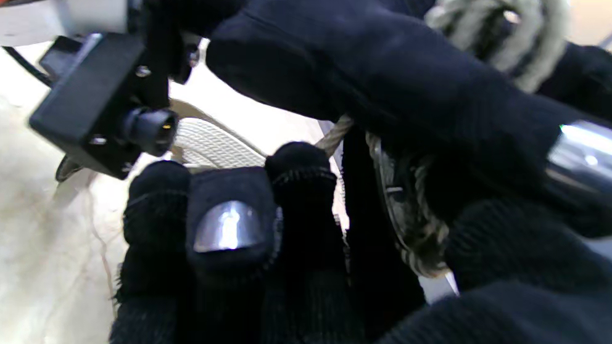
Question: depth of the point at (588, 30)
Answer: about 40.1 centimetres

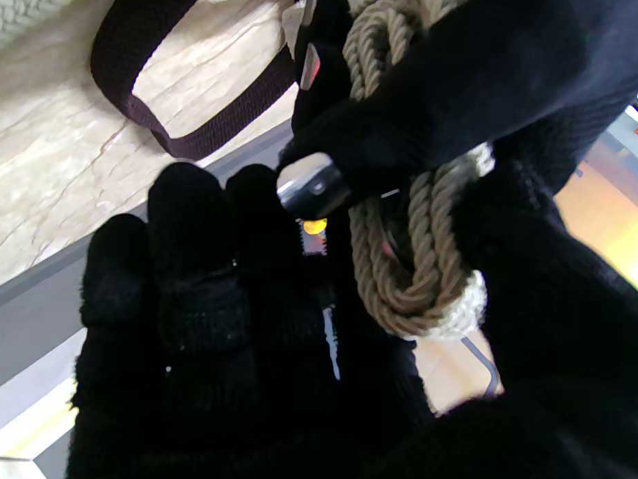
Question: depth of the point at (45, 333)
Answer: about 34.2 centimetres

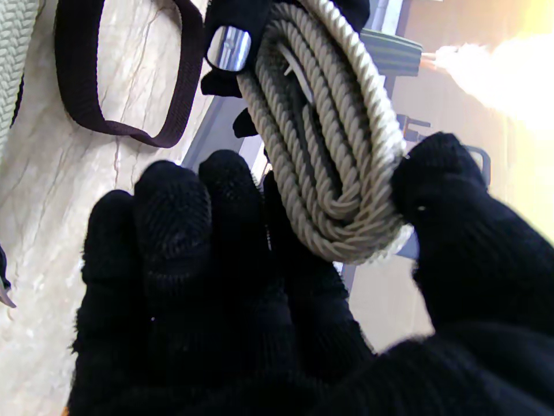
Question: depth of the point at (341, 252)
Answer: about 9.1 centimetres

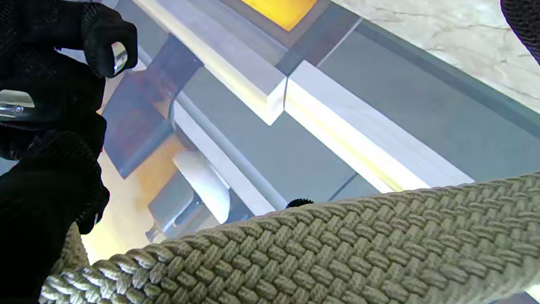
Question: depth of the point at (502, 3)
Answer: about 18.0 centimetres

